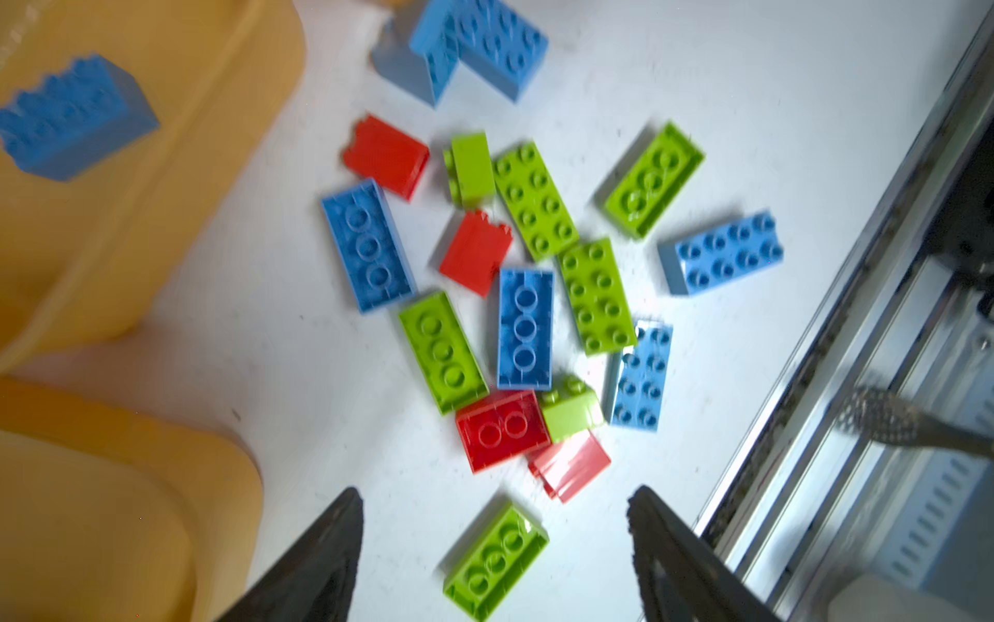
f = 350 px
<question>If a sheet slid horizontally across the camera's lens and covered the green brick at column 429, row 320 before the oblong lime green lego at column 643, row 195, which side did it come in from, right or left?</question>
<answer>left</answer>
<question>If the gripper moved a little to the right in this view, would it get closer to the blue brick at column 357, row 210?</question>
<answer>no</answer>
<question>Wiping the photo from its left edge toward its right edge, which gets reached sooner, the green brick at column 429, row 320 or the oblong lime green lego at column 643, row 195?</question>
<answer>the green brick</answer>
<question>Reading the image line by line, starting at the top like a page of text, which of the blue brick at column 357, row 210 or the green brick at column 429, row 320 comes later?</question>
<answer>the green brick</answer>
